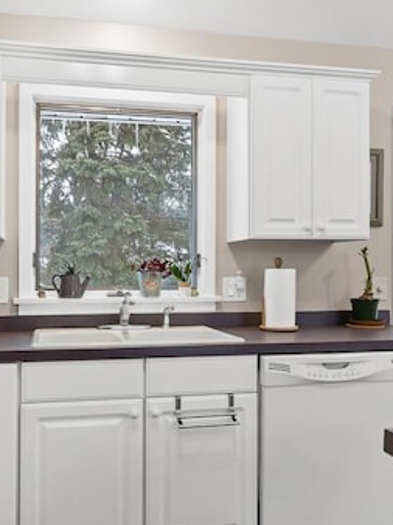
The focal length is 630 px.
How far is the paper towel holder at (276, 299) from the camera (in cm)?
292.4
